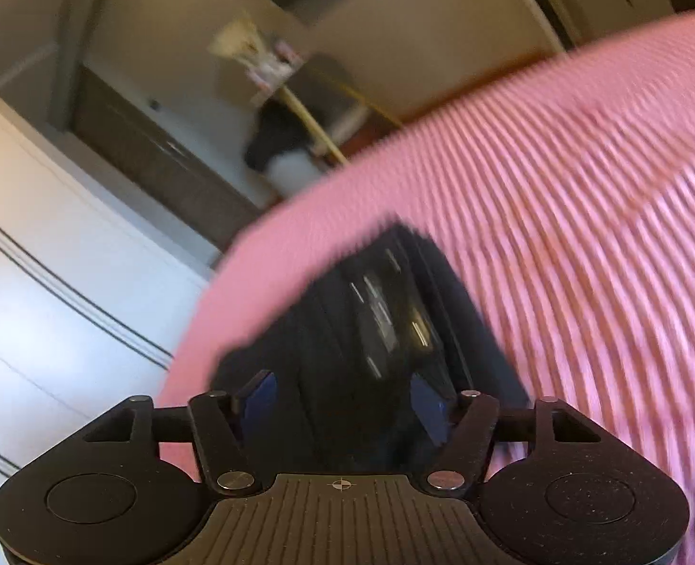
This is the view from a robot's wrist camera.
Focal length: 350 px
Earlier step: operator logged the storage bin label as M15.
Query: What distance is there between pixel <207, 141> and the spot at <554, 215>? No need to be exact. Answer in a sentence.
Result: That's roughly 270cm.
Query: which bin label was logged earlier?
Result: M15
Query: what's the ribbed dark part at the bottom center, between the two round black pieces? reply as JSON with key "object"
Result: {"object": "gripper body"}
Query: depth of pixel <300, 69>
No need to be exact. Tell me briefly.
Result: Maybe 173cm.
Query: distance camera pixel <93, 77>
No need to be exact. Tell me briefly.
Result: Roughly 190cm from the viewpoint.
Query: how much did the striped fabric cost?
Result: can't tell from a photo
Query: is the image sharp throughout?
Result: No, the gripper in front is fairly sharp but the scene beyond it is blurry.
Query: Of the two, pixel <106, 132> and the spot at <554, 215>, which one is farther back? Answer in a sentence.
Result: Pixel <106, 132> is further.
